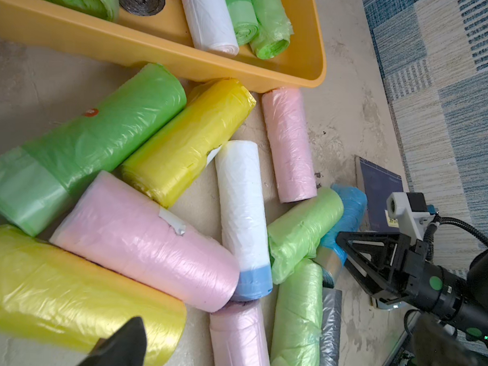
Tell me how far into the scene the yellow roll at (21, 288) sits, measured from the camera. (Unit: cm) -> 14.1 cm
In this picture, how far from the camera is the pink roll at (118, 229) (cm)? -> 17.5 cm
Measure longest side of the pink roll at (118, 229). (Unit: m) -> 0.126 m
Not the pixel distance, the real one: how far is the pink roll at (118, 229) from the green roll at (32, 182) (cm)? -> 5.2 cm
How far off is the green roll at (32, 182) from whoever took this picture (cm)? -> 15.7 cm
